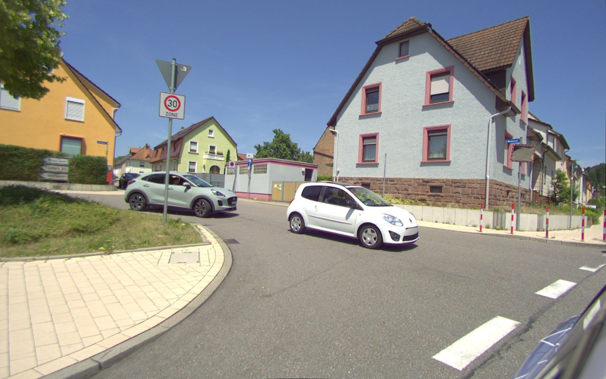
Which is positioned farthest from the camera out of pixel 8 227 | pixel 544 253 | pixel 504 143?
pixel 504 143

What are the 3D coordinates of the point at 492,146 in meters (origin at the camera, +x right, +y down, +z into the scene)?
(8.52, -1.68, 13.77)

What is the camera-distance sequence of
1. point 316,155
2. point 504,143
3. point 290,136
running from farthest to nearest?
point 290,136, point 316,155, point 504,143

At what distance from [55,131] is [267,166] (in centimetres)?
1514

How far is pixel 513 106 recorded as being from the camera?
45.6 feet

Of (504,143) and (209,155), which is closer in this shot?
(504,143)

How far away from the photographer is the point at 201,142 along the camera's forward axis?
46.8 metres

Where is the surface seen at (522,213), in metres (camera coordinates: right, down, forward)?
(7.96, 0.96, 11.17)

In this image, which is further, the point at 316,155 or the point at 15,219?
the point at 316,155

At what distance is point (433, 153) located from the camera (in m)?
16.1

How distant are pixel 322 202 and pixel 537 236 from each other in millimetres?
7762

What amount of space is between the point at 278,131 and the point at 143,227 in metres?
45.1

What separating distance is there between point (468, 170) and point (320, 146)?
21.7 m

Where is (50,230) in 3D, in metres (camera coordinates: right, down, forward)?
(-4.82, 0.82, 6.07)

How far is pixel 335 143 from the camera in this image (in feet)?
66.1

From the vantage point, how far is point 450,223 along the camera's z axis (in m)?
13.2

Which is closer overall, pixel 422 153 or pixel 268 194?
pixel 422 153

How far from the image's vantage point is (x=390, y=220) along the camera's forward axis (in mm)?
7107

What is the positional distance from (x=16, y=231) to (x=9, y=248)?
44cm

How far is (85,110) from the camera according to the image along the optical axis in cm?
2328

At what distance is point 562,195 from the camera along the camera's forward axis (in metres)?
25.3

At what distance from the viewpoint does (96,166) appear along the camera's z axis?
64.7 ft

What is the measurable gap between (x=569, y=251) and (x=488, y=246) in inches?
85.4
